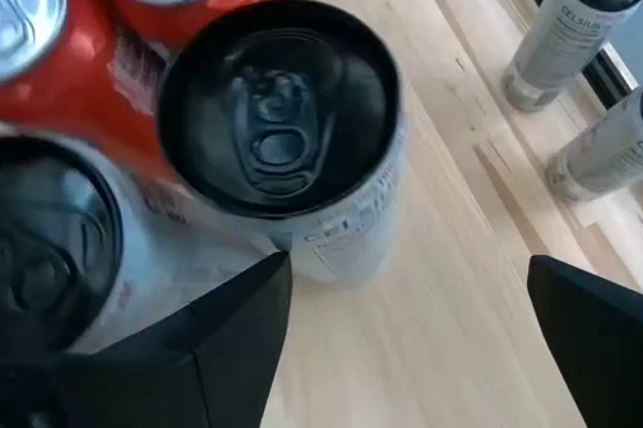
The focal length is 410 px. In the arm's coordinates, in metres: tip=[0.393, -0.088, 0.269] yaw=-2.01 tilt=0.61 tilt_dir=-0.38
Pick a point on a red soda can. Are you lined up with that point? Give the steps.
Red soda can: pixel (63, 71)
Where the gripper would land if lowered vertically: (409, 289)
Gap right in the picture ≈ -0.119 m
Gap up in the picture ≈ 0.067 m
Picture right, in the arm's axes = (cos(yaw), sin(yaw)) = (cos(-2.01), sin(-2.01)) = (-0.425, -0.905)
Picture up, in the arm's axes = (-sin(yaw), cos(yaw)) = (0.905, -0.425)
Move = gap right * picture right + gap up * picture up = -0.119 * (-0.425, -0.905) + 0.067 * (0.905, -0.425) = (0.111, 0.079) m
Target = tip + move = (0.393, -0.088) + (0.111, 0.079) = (0.504, -0.009) m
Length of the move = sqrt(0.111^2 + 0.079^2) = 0.136 m
Lined up (within 0.02 m)? 0.136 >= 0.02, so no
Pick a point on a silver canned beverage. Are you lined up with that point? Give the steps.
Silver canned beverage: pixel (281, 126)
Where the gripper would land if lowered vertically: (409, 289)
Gap right in the picture ≈ -0.032 m
Gap up in the picture ≈ 0.031 m
Picture right, in the arm's axes = (cos(yaw), sin(yaw)) = (cos(-2.01), sin(-2.01)) = (-0.425, -0.905)
Picture up, in the arm's axes = (-sin(yaw), cos(yaw)) = (0.905, -0.425)
Move = gap right * picture right + gap up * picture up = -0.032 * (-0.425, -0.905) + 0.031 * (0.905, -0.425) = (0.042, 0.016) m
Target = tip + move = (0.393, -0.088) + (0.042, 0.016) = (0.435, -0.072) m
Length of the move = sqrt(0.042^2 + 0.016^2) = 0.045 m
Lined up (within 0.02 m)? 0.045 >= 0.02, so no
